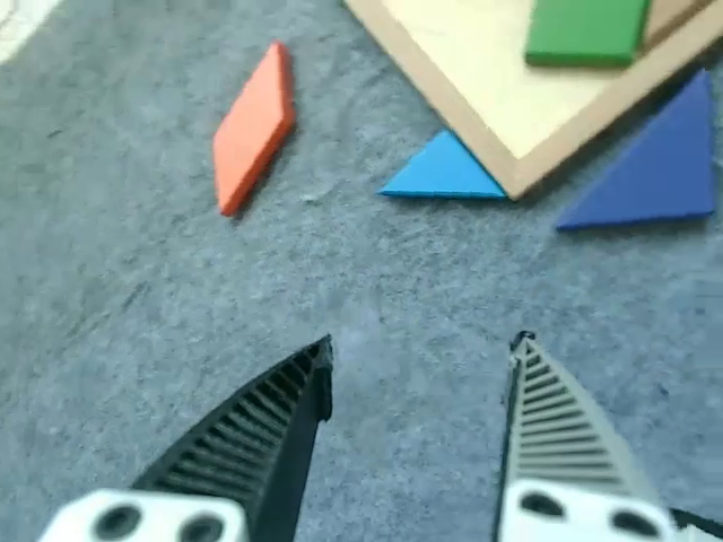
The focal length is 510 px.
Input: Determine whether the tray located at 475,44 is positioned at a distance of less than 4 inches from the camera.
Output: no
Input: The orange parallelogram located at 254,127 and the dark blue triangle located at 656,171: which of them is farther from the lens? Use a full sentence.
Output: Checking the orange parallelogram located at 254,127 against the dark blue triangle located at 656,171, the farther from the camera turns out to be the orange parallelogram.
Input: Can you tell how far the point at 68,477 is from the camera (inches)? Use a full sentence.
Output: The distance from the camera to the point at 68,477 comes out to 10.5 inches.
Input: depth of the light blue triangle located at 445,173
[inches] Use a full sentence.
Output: The light blue triangle located at 445,173 is at a depth of 7.6 inches.
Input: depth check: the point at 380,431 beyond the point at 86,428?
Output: no
